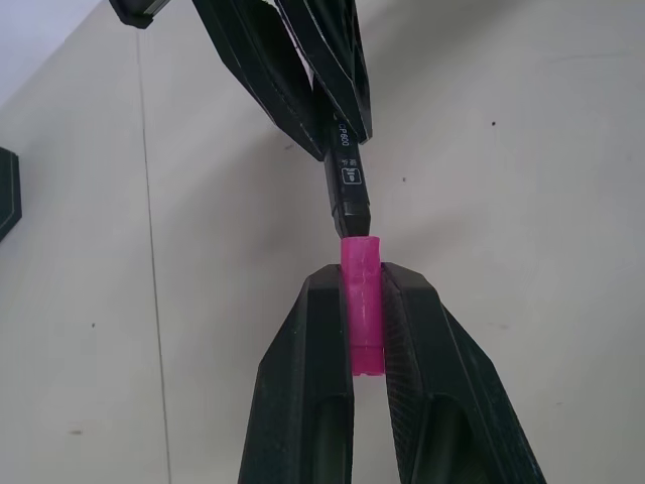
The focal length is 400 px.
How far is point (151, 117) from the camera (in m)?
0.329
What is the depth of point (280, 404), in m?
0.061
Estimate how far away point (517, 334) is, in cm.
14.0
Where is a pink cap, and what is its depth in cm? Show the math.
Pixel: (361, 257)
Edges: (360, 237), (364, 373)
Size in the image = sqrt((364 - 360)^2 + (373 - 237)^2) = 136 px
Real size: about 3.1 cm
Depth = focal length * real size / size in the image = 400 * 3.1 / 136 = 9.1 cm
